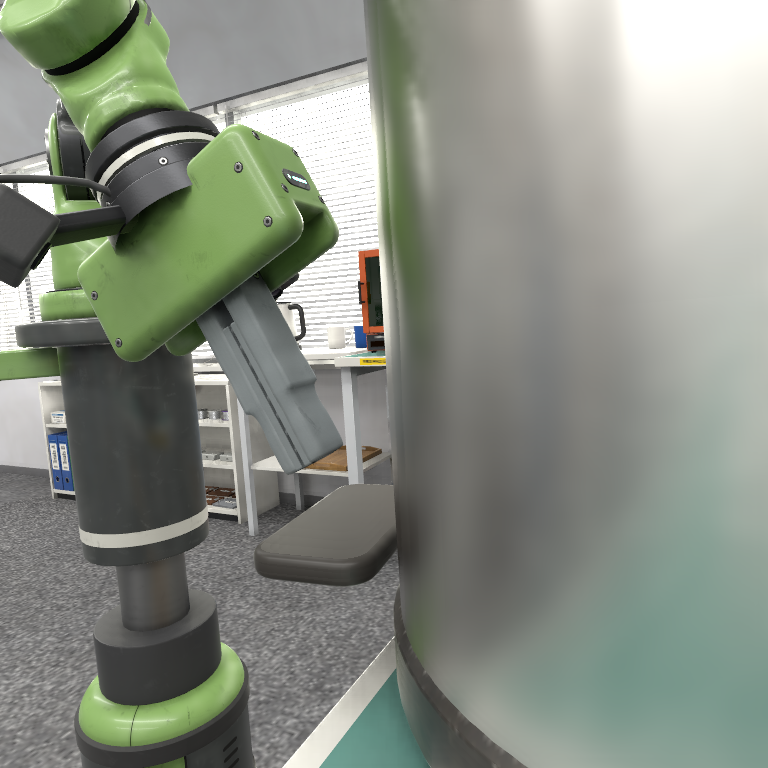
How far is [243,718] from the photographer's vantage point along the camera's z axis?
569 millimetres

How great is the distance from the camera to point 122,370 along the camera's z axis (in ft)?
1.599

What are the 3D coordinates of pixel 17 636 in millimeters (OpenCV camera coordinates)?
(-1155, 796, 1850)

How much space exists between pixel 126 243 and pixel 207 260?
4.4 centimetres

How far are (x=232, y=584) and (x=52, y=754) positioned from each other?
2.750ft

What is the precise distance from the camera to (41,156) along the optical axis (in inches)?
145.43

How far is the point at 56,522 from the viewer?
2962 mm

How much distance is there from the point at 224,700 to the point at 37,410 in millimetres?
3979

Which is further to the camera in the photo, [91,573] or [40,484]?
[40,484]

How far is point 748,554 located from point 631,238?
5.5 cm

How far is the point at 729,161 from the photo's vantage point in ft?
0.296

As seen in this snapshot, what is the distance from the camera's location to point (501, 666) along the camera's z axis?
13.4cm

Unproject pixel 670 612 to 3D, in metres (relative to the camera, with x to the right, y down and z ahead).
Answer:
(0.051, 0.040, 0.104)

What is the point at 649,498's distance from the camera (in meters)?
0.104

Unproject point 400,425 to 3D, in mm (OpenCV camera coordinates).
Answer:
(5, 12, 170)

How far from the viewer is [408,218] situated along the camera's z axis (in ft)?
0.485

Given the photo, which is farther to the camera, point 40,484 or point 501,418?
point 40,484

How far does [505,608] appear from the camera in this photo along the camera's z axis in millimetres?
130

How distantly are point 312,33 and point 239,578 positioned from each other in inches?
91.18

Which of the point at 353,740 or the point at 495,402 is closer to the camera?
the point at 495,402

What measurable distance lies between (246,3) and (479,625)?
3.043 m

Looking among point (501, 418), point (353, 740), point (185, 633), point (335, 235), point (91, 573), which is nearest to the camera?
point (501, 418)

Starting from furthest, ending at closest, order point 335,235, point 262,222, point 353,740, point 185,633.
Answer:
point 185,633 > point 335,235 > point 262,222 > point 353,740
